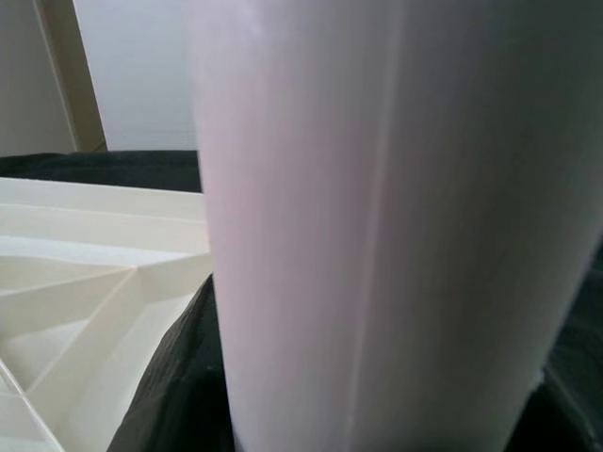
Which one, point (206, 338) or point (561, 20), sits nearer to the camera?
point (561, 20)

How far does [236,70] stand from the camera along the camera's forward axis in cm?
5.0

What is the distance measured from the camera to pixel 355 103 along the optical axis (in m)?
0.045

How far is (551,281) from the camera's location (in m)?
0.055

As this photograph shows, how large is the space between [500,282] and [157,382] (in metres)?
0.054

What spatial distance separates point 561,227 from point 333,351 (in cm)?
3.6

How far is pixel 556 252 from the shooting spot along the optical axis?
53 millimetres

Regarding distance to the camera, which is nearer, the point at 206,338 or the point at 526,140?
the point at 526,140

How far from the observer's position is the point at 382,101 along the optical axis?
4.4 cm

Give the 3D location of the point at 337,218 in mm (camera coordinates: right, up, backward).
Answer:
(5, 0, -50)

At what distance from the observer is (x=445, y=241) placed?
0.160ft

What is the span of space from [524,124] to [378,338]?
0.110 ft

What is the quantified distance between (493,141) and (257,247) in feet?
0.111

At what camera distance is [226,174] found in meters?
0.057

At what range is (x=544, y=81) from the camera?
0.043 metres

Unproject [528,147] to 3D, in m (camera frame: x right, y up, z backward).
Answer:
(0.027, 0.009, -0.046)

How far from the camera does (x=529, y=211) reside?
0.161ft

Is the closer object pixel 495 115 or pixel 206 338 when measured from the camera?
pixel 495 115

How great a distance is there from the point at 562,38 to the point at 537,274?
0.030 m

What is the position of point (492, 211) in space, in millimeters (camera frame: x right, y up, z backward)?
(24, 1, -48)
